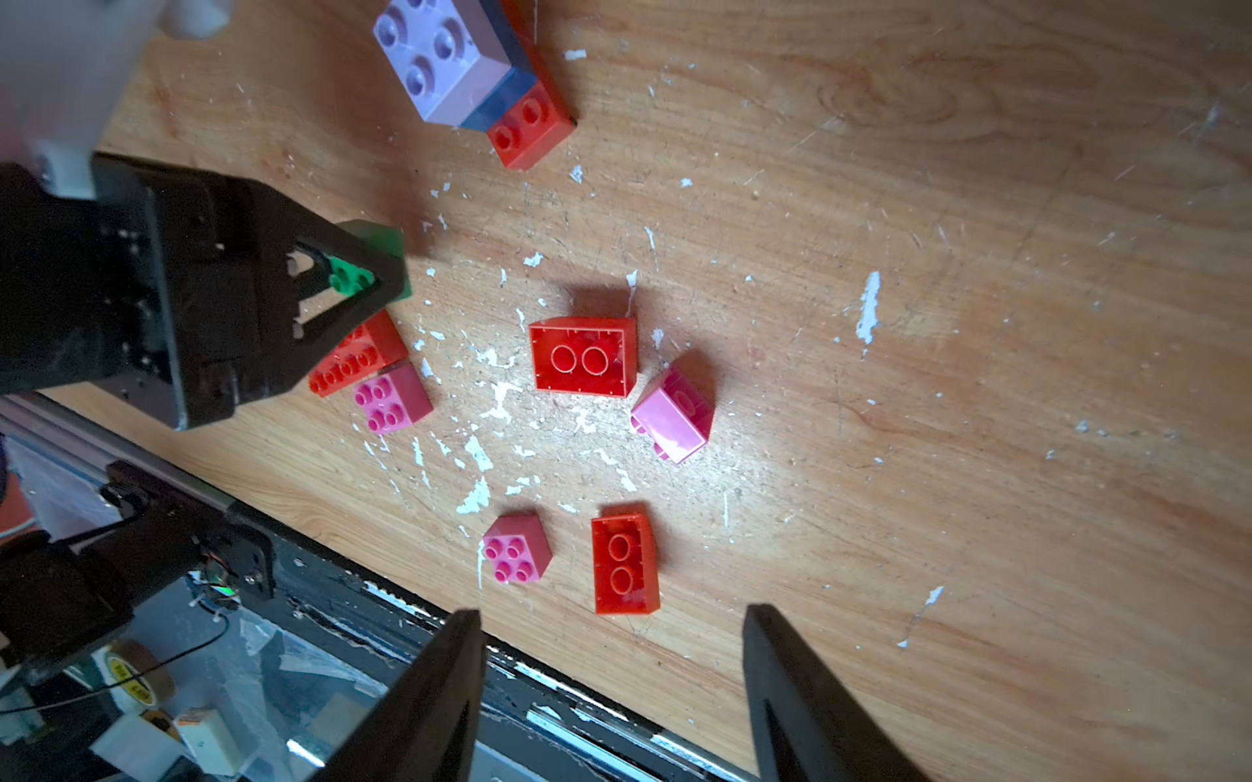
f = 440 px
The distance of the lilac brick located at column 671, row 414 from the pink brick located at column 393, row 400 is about 17.0 centimeters.
